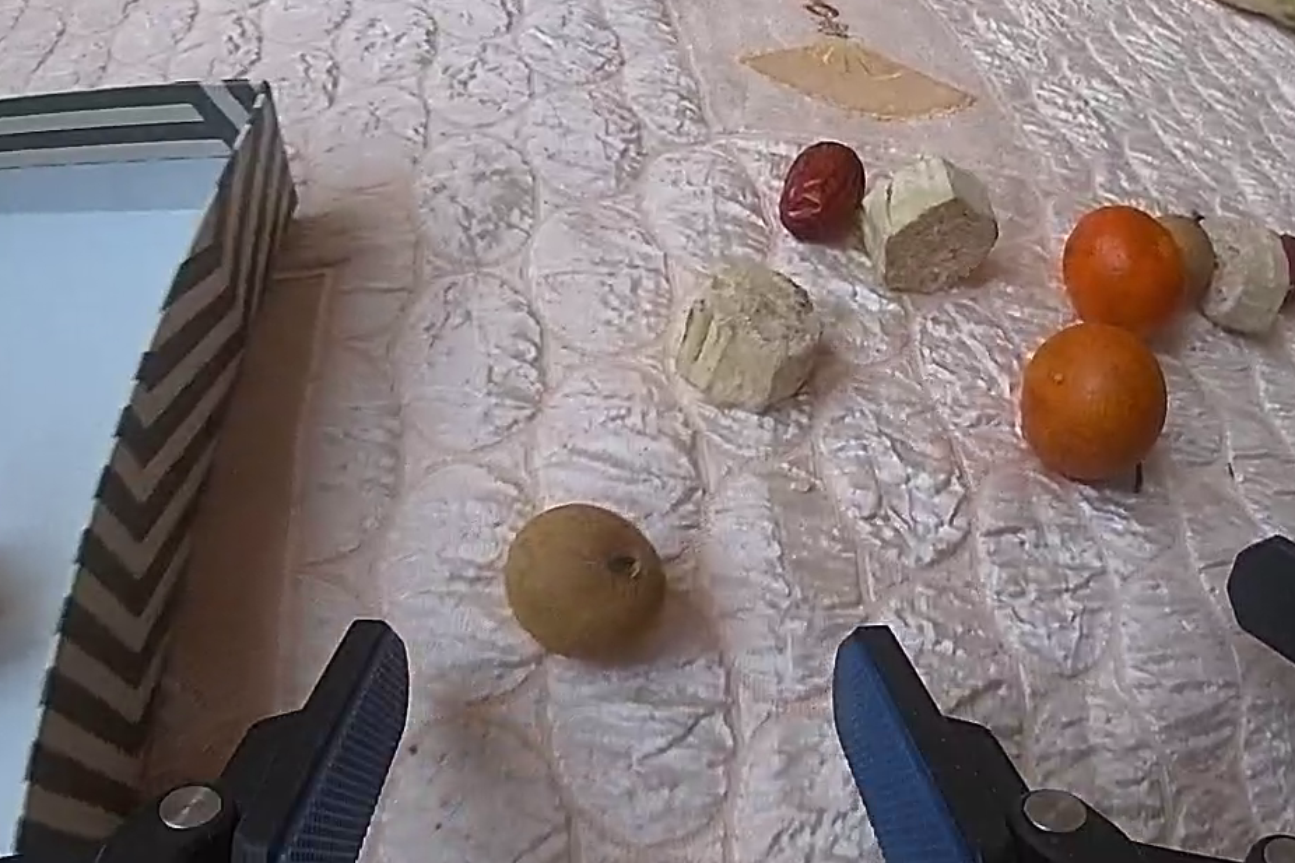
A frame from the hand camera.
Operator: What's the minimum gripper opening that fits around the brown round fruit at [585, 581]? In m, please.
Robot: Approx. 0.024 meters
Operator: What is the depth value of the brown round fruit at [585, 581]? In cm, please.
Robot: Approx. 12.7 centimeters
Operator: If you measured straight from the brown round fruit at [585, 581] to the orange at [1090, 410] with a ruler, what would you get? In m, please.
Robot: Approx. 0.104 meters
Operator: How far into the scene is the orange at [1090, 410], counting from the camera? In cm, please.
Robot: Approx. 15.1 centimeters
